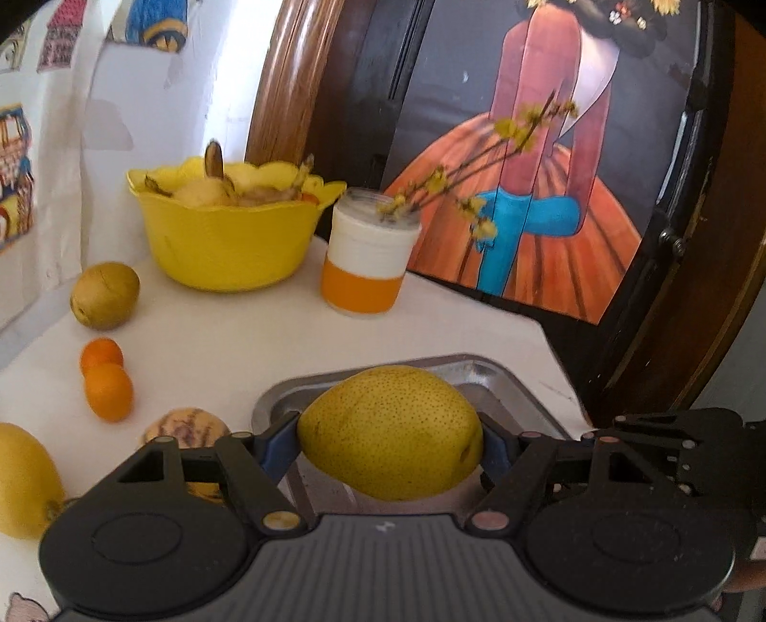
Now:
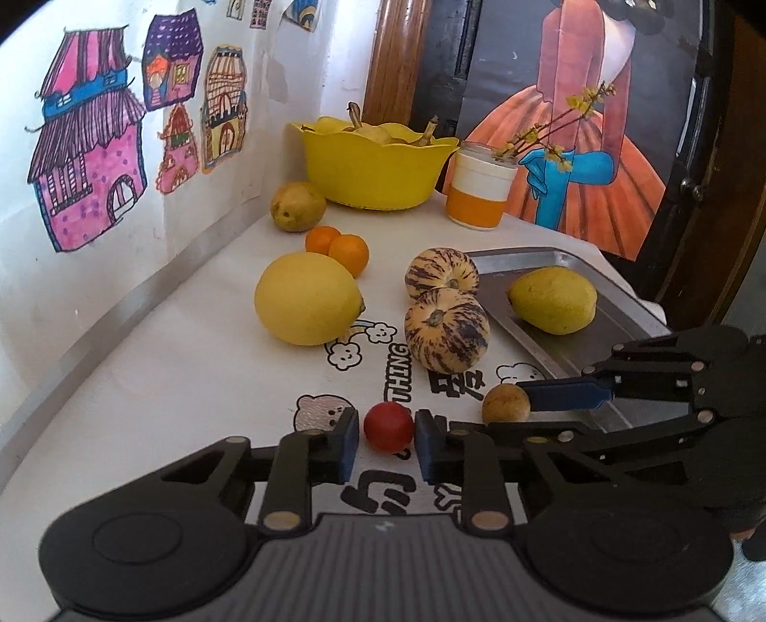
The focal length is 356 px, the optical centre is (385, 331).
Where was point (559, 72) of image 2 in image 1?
[520, 98]
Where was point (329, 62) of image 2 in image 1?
[214, 86]
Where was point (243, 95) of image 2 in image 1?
[26, 163]
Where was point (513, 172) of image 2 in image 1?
[412, 235]
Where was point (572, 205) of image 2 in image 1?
[524, 261]
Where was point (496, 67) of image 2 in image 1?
[439, 91]
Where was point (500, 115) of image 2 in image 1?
[440, 150]
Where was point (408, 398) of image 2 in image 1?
out of view
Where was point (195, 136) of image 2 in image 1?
out of view
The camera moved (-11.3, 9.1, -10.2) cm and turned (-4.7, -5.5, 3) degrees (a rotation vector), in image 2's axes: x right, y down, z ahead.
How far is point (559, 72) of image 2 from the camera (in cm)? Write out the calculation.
Same point in image 1: (520, 98)
Lens distortion: too large to triangulate
Depth: about 54.6 cm
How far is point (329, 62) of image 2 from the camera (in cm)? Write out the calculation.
Same point in image 1: (214, 86)
Lens distortion: too large to triangulate
Depth: about 42.7 cm
